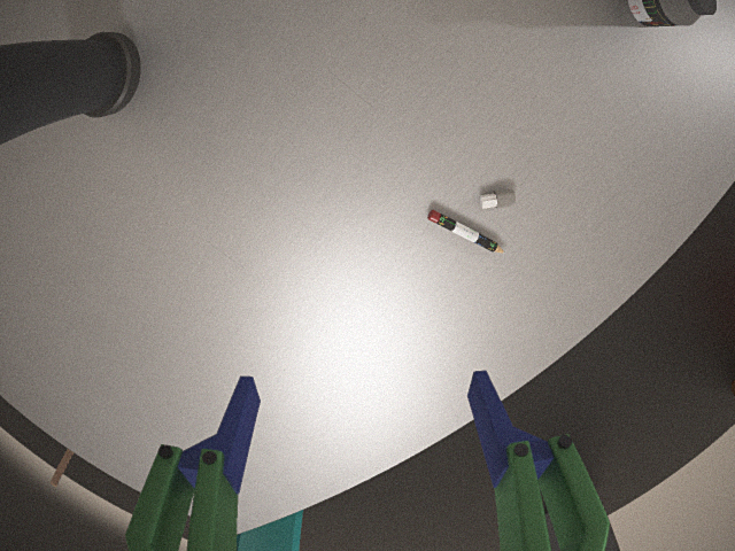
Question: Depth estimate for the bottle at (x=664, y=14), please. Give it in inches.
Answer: 6.9 in

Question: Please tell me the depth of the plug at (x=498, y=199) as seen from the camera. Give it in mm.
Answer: 322 mm

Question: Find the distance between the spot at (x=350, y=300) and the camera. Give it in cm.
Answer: 39.3 cm

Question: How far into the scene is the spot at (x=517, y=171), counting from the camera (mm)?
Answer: 319 mm

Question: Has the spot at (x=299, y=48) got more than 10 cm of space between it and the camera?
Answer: yes

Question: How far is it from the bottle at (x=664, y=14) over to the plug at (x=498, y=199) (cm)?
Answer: 25.6 cm

